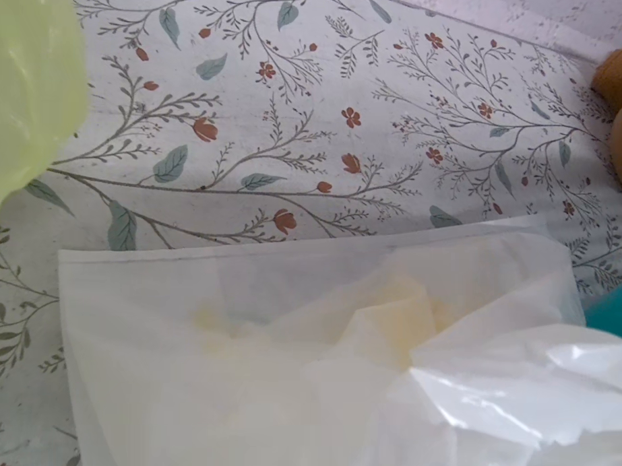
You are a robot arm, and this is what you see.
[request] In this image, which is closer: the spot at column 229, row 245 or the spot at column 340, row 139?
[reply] the spot at column 229, row 245
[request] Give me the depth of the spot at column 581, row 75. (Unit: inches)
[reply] 19.9 inches
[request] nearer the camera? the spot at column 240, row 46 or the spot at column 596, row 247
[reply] the spot at column 240, row 46
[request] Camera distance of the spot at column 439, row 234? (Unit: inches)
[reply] 12.9 inches
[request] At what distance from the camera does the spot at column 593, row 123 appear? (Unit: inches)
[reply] 18.8 inches
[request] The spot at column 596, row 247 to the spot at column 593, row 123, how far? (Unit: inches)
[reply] 5.5 inches
